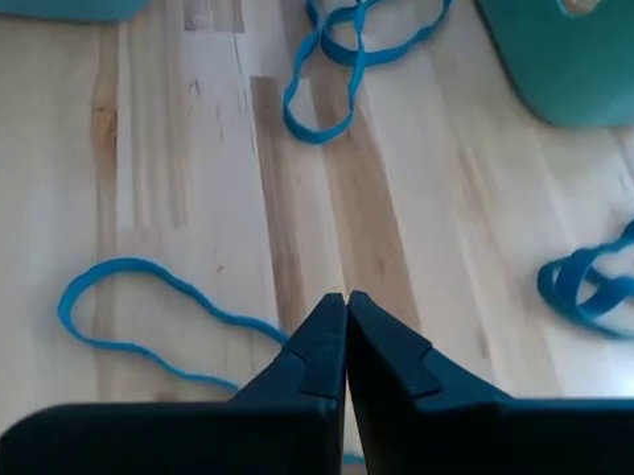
Is the surface at 575,252 set back farther from the camera than the surface at 49,286? Yes or no? Yes.
In three-dimensional space, how far apart are the surface at 575,252 and the surface at 214,164 (inches)? 9.9 in.
what depth is the surface at 214,164 at
In inches, please. 10.8 in.
Camera distance of the surface at 478,67 (inches)? 14.3 in.
Tell me which of the surface at 482,219 and the surface at 620,155 is more distant from the lens. The surface at 620,155.
What's the as-the-crow-flies distance from the surface at 478,67 to the surface at 482,219 (inches)? 5.7 in.
